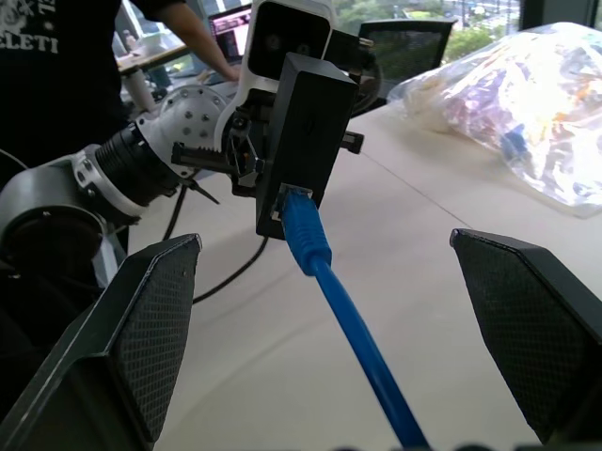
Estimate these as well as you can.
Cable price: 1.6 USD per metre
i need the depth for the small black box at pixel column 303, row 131 0.138 m from the camera.
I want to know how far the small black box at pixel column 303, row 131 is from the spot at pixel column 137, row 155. Roughly 0.173 m.
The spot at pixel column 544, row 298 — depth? The depth is 0.067 m.
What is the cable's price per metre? 1.6 USD
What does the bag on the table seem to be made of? It seems to be made of clear plastic.
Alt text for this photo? A robot arm's gripper holds a dark box with a cable plugged into it above a pale table.
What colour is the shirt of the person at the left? Black, with pale lettering
